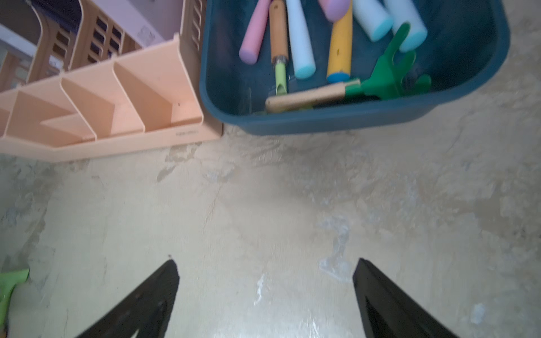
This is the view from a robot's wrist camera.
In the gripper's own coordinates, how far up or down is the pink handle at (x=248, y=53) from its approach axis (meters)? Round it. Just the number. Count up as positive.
0.10
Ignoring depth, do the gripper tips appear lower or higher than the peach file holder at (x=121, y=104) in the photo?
lower
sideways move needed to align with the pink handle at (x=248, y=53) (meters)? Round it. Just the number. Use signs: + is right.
-0.03
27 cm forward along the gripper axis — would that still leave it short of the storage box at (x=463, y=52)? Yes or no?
no
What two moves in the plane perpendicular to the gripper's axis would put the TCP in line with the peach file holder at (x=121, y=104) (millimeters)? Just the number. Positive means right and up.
[-220, 40]
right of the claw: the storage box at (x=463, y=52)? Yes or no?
yes
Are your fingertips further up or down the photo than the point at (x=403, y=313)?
up
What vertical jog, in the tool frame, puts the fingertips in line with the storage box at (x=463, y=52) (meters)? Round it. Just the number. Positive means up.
0.10
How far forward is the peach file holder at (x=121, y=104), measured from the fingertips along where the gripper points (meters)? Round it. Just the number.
0.23
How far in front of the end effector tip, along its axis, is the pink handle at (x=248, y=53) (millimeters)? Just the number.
229
